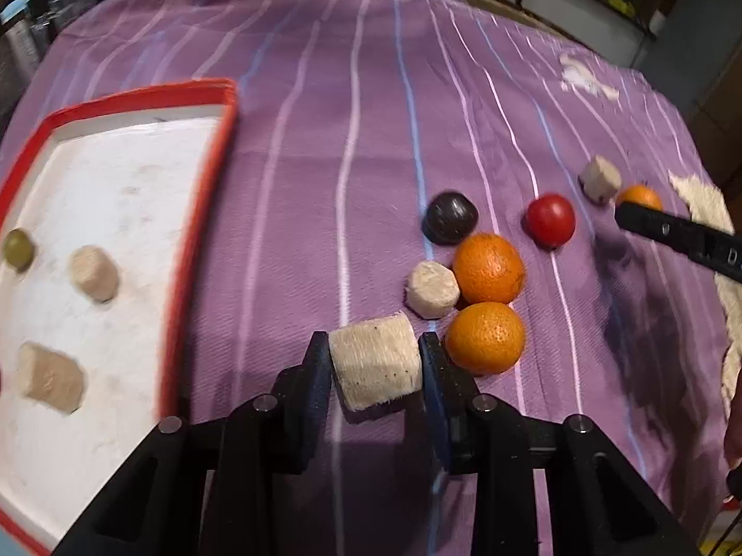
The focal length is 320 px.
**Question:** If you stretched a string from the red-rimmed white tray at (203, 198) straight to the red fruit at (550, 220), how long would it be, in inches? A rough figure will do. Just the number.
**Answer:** 7

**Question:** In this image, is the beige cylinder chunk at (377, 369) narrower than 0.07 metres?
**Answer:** Yes.

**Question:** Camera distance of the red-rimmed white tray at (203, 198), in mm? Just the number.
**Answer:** 132

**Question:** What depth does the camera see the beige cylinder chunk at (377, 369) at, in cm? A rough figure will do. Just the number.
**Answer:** 10

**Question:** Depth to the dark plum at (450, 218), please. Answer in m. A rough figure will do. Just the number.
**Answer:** 0.16

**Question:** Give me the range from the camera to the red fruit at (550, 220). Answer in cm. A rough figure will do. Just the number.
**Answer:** 16

